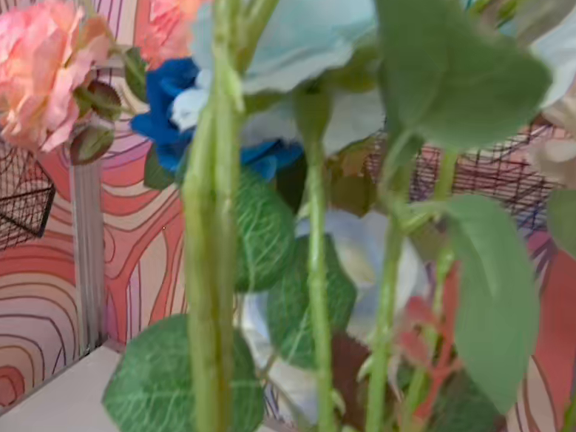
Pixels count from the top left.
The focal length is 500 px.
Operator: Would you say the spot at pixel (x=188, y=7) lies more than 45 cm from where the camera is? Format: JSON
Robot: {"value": false}
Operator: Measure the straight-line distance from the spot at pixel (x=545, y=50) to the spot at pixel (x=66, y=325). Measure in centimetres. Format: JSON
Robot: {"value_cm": 81.5}
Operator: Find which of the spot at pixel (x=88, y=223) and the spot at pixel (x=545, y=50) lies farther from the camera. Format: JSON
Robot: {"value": "spot at pixel (x=88, y=223)"}
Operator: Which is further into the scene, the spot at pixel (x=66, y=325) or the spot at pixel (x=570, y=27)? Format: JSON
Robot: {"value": "spot at pixel (x=66, y=325)"}
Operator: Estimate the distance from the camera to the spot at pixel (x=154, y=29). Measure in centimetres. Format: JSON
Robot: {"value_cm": 23.1}
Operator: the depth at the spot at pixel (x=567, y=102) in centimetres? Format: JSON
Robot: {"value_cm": 29.2}
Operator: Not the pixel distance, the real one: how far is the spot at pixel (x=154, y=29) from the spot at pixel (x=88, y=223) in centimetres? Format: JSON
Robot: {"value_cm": 62.8}
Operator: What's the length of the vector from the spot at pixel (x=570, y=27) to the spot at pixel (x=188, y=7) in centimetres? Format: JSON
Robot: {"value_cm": 15.1}
